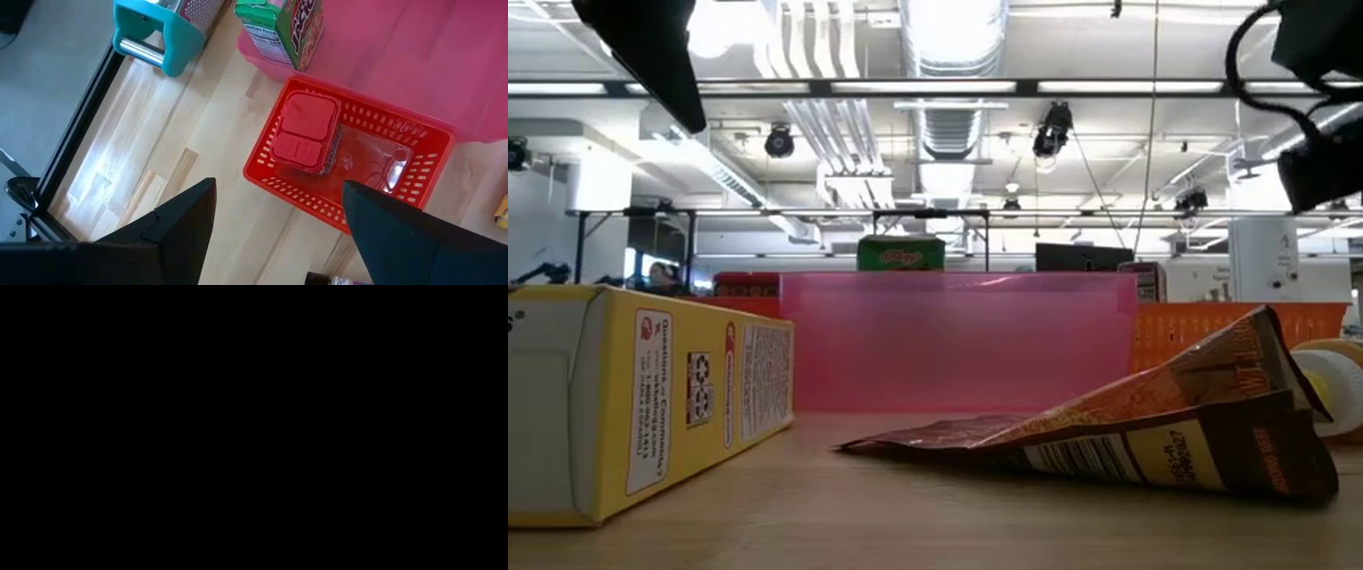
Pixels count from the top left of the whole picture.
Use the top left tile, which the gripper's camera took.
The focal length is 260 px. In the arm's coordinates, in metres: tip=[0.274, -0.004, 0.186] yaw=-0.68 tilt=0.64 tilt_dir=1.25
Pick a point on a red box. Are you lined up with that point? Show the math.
Red box: at (306, 131)
Where the gripper would land if lowered straight down: (306, 200)
Gap right in the image ≈ 0.006 m
Gap up in the image ≈ 0.054 m
Image right, in the arm's axes = (cos(yaw), sin(yaw)) = (cos(-0.68), sin(-0.68)) = (0.778, -0.629)
Image up, in the arm's axes = (-sin(yaw), cos(yaw)) = (0.629, 0.778)
Move = gap right · image right + gap up · image up = 0.006 · (0.778, -0.629) + 0.054 · (0.629, 0.778) = (0.039, 0.038) m
Goal = tip + move = (0.274, -0.004) + (0.039, 0.038) = (0.313, 0.034) m
Length of the move = √(0.039² + 0.038²) = 0.054 m
Lined up (within 0.02 m)? 0.054 ≥ 0.02, so no
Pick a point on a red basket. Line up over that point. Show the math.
Red basket: at (278, 184)
Where the gripper would land if lowered straight down: (306, 200)
Gap right in the image ≈ -0.029 m
Gap up in the image ≈ 0.017 m
Image right, in the arm's axes = (cos(yaw), sin(yaw)) = (cos(-0.68), sin(-0.68)) = (0.778, -0.629)
Image up, in the arm's axes = (-sin(yaw), cos(yaw)) = (0.629, 0.778)
Move = gap right · image right + gap up · image up = -0.029 · (0.778, -0.629) + 0.017 · (0.629, 0.778) = (-0.012, 0.031) m
Goal = tip + move = (0.274, -0.004) + (-0.012, 0.031) = (0.262, 0.027) m
Length of the move = √((-0.012)² + 0.031²) = 0.033 m
Lined up to begin with (within 0.02 m)? 0.033 ≥ 0.02, so no
